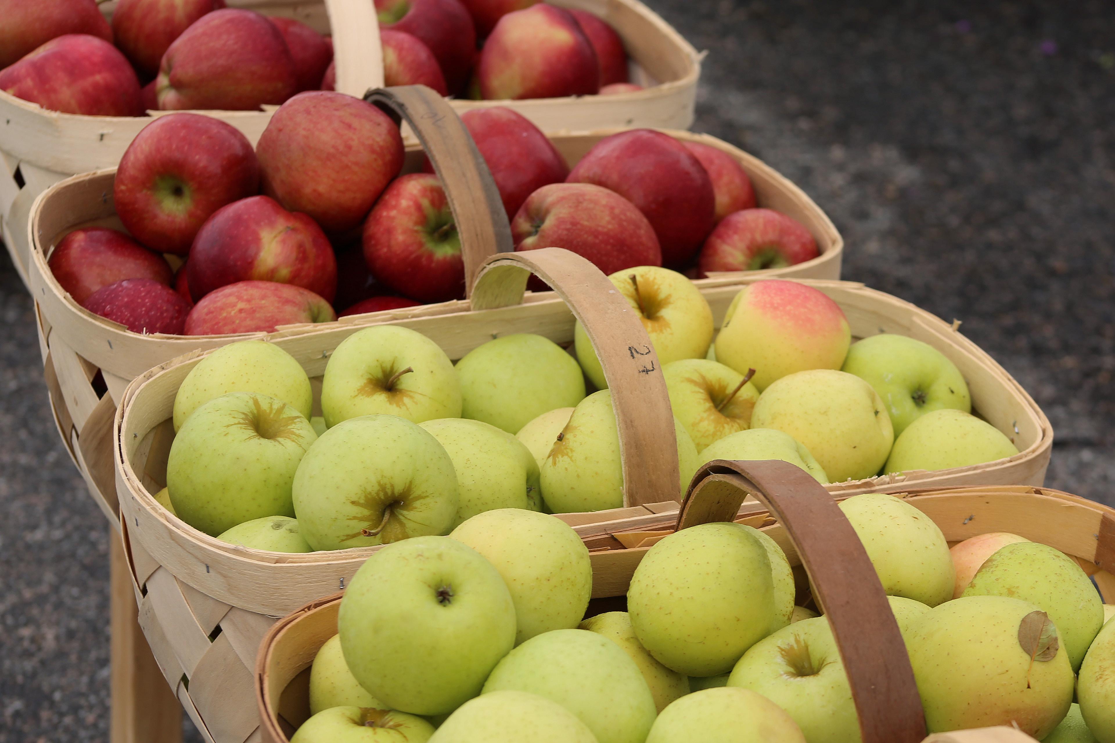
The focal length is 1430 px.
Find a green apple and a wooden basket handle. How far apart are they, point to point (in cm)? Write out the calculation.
Green apple: at (426, 624), depth ≈ 55.5 cm
Wooden basket handle: at (612, 354), depth ≈ 69.4 cm
Gap in the image plane ≈ 13.2 cm
Depth gap = 69.4 − 55.5 = 13.9 cm
Total distance = √(gap in the image plane² + depth gap²) = √(13.2² + 13.9²) = 19.2 cm
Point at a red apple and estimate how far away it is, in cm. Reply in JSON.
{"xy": [255, 309], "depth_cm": 83.6}
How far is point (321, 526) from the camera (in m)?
0.642
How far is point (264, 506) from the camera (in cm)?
69.2
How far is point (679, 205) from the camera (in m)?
0.971
